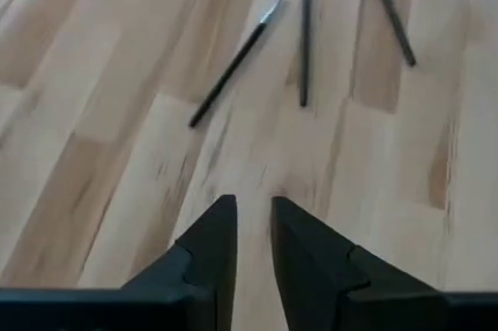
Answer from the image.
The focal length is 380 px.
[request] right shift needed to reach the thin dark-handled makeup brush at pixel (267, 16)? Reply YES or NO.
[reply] YES
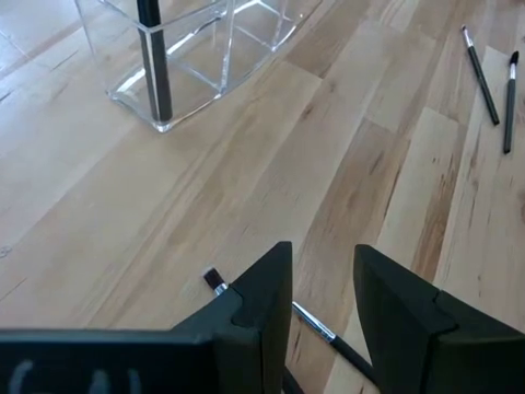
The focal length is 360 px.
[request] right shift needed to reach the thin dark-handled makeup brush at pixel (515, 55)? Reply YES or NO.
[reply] YES
